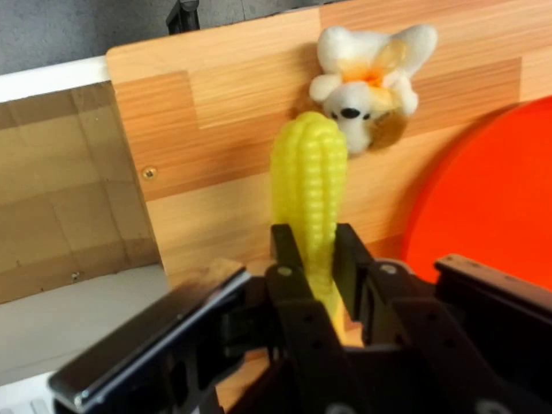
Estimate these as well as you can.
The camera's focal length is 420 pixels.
The distance between the lens and the point at 318,42 is twenty centimetres.
The distance between the lens and the point at 155,89 is twenty centimetres.
The distance between the lens and the point at 417,308 is eleven centimetres.
The distance between the lens and the point at 321,283 is seventeen centimetres.
The distance between the lens and the point at 375,101 is twenty centimetres.
The distance between the lens and the point at 361,282 is thirteen centimetres.
The distance between the camera and the point at 342,176 comes out to seventeen centimetres.
